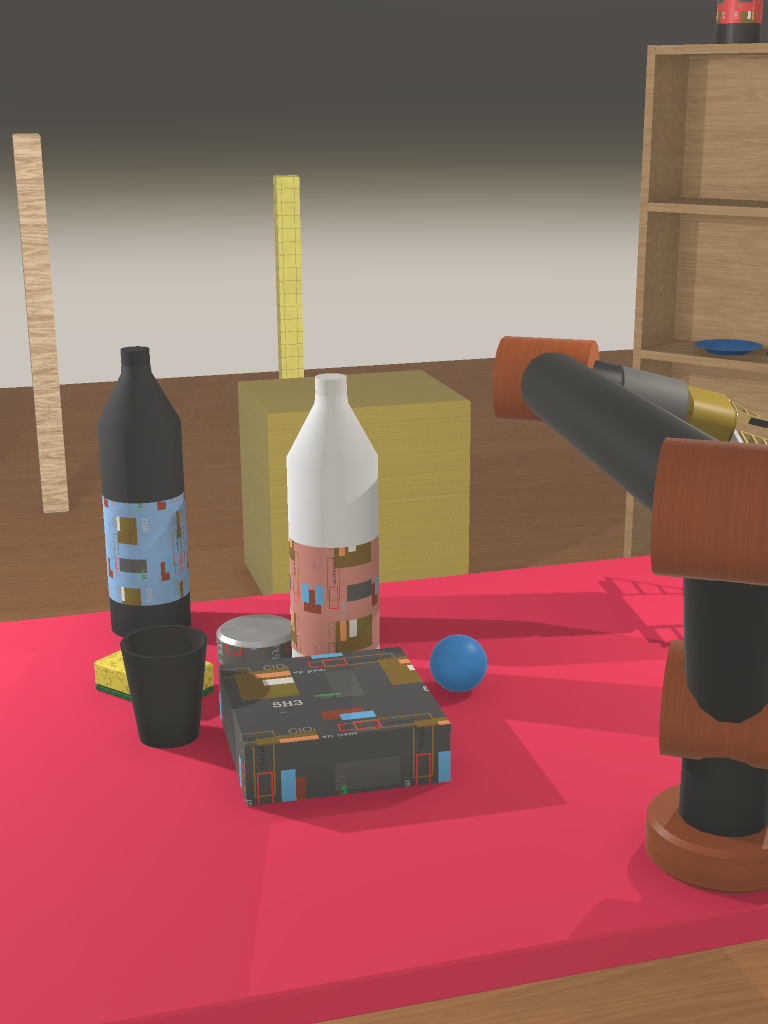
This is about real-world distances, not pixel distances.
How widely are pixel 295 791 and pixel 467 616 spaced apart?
45.1 cm

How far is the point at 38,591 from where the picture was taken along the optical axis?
3.409 metres

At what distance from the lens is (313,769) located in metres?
1.162

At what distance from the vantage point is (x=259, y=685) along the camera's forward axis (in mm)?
1256

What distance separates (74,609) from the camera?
129.57 inches

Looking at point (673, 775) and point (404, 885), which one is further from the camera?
point (673, 775)

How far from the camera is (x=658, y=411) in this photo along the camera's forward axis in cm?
106.0

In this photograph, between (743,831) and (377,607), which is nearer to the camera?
(743,831)

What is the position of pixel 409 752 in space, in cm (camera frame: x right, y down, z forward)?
(2.2, 20.4, 117.9)

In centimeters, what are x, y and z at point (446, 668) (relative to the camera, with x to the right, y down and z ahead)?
(6.1, 15.2, 134.4)

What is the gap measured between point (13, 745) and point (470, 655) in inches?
17.14

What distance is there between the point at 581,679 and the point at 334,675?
27.5 cm

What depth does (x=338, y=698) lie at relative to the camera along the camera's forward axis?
1.228 meters

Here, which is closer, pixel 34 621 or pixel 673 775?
pixel 673 775

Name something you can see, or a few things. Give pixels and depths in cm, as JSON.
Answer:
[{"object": "ball", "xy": [458, 663], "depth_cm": 134.1}, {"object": "can", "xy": [254, 639], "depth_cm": 141.4}]

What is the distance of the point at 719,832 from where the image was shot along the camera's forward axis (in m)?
1.040

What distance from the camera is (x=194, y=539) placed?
379.0 centimetres

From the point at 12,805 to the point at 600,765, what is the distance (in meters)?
0.506
